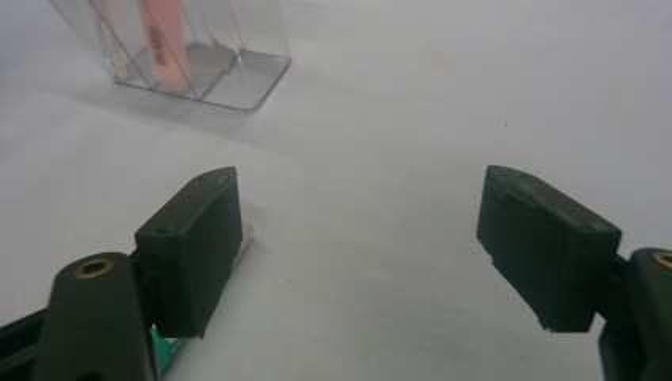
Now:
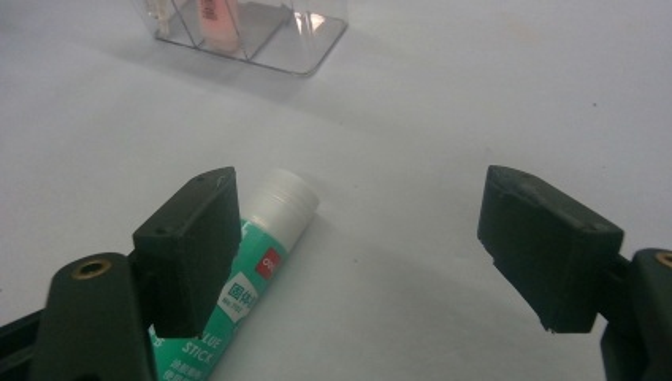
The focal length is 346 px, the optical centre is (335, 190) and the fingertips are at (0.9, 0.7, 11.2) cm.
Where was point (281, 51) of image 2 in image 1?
[228, 89]
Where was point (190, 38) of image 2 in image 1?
[146, 82]
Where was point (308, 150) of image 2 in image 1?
[250, 180]
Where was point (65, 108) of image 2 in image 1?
[29, 152]
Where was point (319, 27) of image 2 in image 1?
[263, 65]
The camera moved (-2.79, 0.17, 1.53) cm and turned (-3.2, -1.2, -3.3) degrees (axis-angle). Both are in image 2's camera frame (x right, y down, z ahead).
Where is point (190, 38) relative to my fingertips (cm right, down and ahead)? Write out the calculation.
Match in image 1: (146, 82)
Lens distortion: small
Corrected for the turn = (146, 82) rotated by (3.2, 1.2, 3.3) degrees = (159, 51)
Disparity in x = 159 - 190 = -31 px
Pixels from centre = 159 - 335 = -176 px
Depth = (focal length * move right - pixels from centre * move ahead) / disparity = (346 * (-2.79) - (-176) * 1.53) / (-31) = (-965.34 - (-269.28)) / (-31) = -696.06 / (-31) = 22.5 cm
Right of the camera = (x - centre x) * depth / focal length = (190 - 335) * 22.5 / 346 = -9.4 cm
Down from the camera = (y - centre y) * depth / focal length = (38 - 190) * 22.5 / 346 = -9.9 cm
Offset = (right, down, depth) - fingertips = (-9.4, -9.9, 22.5) - (0.9, 0.7, 11.2) = (-10.3, -10.6, 11.3) cm
Between the fingers? no
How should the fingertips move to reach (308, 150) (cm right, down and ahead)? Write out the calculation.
Match in image 1: (250, 180)
Lens distortion: small
Corrected for the turn = (250, 180) rotated by (3.2, 1.2, 3.3) degrees = (259, 156)
Disparity in x = 259 - 308 = -49 px
Pixels from centre = 259 - 335 = -76 px
Depth = (focal length * move right - pixels from centre * move ahead) / disparity = (346 * (-2.79) - (-76) * 1.53) / (-49) = (-965.34 - (-116.28)) / (-49) = -849.06 / (-49) = 17.3 cm
Right of the camera = (x - centre x) * depth / focal length = (308 - 335) * 17.3 / 346 = -1.4 cm
Down from the camera = (y - centre y) * depth / focal length = (150 - 190) * 17.3 / 346 = -2.0 cm
Offset = (right, down, depth) - fingertips = (-1.4, -2.0, 17.3) - (0.9, 0.7, 11.2) = (-2.3, -2.7, 6.1) cm
Between the fingers? no
